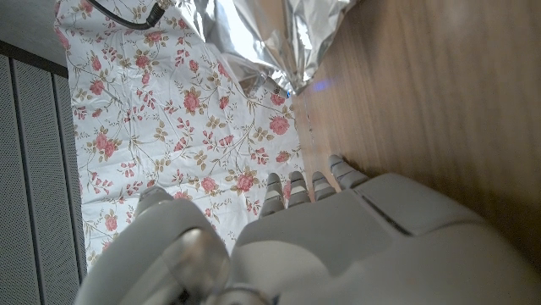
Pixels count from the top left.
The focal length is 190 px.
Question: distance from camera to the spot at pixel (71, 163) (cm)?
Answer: I'd say 130.3 centimetres.

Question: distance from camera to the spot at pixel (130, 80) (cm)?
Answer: I'd say 71.9 centimetres.

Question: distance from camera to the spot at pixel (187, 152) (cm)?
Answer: I'd say 68.5 centimetres.

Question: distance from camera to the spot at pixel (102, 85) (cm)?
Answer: I'd say 74.5 centimetres.

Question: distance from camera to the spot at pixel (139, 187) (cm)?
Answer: I'd say 70.0 centimetres.

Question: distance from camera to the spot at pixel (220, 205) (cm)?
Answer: I'd say 64.4 centimetres.

